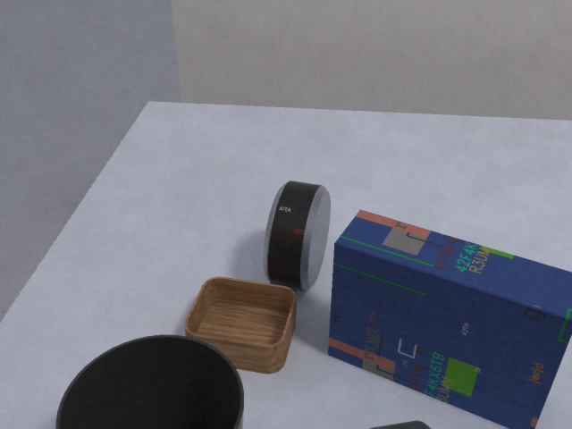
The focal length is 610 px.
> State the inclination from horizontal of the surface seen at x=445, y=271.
~0 deg
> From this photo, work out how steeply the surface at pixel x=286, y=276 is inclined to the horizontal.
~78 deg
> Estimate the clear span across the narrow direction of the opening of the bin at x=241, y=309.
~0.06 m
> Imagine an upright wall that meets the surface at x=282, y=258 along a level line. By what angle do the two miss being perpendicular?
~78 deg
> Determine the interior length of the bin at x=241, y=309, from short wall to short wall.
~0.07 m
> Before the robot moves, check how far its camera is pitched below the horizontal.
~36 deg
